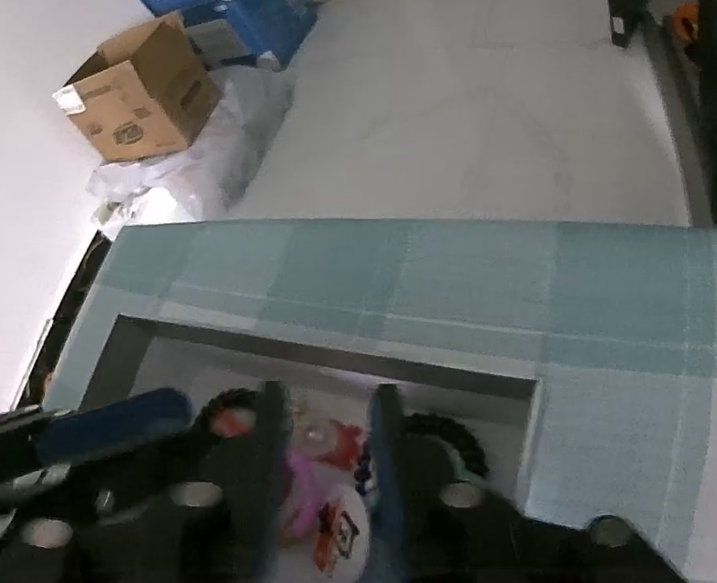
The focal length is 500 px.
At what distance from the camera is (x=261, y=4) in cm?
103.1

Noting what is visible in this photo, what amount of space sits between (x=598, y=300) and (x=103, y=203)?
3.515 ft

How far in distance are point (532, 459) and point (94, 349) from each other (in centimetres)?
28.4

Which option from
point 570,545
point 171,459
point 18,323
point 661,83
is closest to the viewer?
point 570,545

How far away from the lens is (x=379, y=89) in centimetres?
97.1

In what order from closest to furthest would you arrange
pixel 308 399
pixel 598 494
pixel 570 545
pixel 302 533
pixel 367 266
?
pixel 570 545, pixel 598 494, pixel 302 533, pixel 308 399, pixel 367 266

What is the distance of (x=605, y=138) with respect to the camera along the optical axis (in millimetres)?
709

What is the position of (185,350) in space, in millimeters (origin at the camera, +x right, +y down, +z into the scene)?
(-84, 29, 230)

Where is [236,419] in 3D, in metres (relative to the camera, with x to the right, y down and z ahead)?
(-0.057, 0.061, 0.224)

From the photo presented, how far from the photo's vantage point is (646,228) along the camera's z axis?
0.632 ft

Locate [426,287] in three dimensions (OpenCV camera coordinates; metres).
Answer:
(0.031, -0.002, 0.226)

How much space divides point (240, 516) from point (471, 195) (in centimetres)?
74.3

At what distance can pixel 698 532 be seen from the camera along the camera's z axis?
130mm

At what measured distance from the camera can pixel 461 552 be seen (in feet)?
0.229

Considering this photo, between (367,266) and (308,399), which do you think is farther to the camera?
(367,266)

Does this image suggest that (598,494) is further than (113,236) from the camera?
No

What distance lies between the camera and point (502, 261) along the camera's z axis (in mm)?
216

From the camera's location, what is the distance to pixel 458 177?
31.15 inches

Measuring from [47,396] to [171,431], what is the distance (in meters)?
0.198

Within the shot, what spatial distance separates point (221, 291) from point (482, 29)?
37.08 inches

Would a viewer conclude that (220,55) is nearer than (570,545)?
No

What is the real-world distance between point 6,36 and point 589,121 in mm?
1147

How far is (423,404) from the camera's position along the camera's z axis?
18.3 cm
